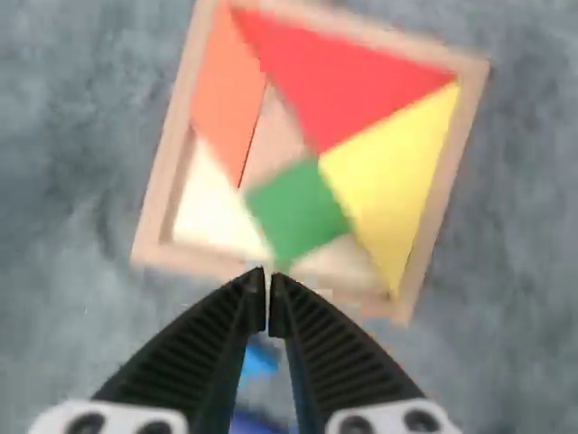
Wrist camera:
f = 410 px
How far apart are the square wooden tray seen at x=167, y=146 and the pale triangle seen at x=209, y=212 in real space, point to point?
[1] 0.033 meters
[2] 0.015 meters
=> [1] 0.033 meters
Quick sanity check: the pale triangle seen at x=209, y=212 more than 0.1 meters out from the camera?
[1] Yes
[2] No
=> [1] Yes
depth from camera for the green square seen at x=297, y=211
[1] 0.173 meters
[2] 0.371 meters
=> [1] 0.173 meters
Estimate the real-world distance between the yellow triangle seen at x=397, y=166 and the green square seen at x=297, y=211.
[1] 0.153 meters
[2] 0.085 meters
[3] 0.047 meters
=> [3] 0.047 meters
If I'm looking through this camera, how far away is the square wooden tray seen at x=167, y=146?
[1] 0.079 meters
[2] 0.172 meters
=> [2] 0.172 meters
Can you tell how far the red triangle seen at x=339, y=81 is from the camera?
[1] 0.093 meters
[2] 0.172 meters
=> [2] 0.172 meters
